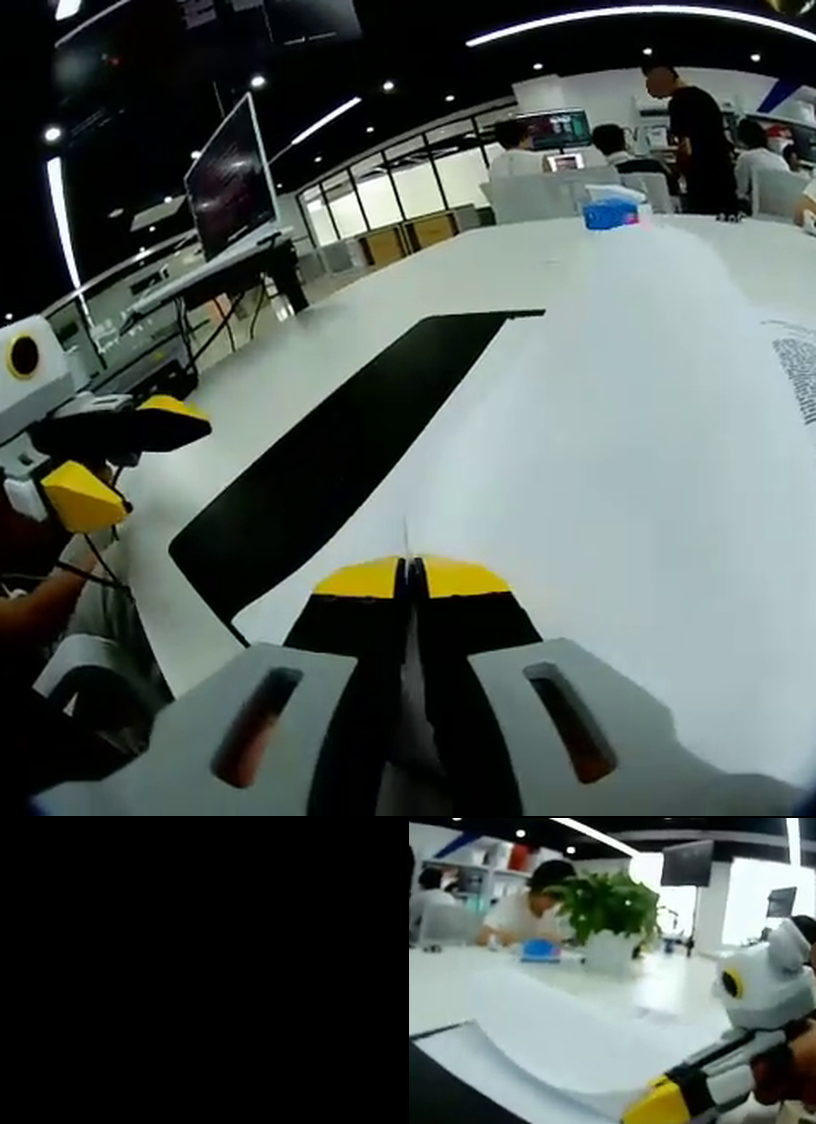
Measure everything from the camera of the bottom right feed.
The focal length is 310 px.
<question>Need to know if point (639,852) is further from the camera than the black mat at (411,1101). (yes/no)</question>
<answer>Yes</answer>
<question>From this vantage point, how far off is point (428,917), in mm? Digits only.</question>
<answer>2065</answer>
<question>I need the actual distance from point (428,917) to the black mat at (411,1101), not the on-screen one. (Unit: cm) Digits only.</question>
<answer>232.1</answer>
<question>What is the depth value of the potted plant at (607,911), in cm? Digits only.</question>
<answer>85.1</answer>
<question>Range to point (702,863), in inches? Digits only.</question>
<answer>82.8</answer>
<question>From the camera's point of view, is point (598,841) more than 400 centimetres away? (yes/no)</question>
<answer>Yes</answer>
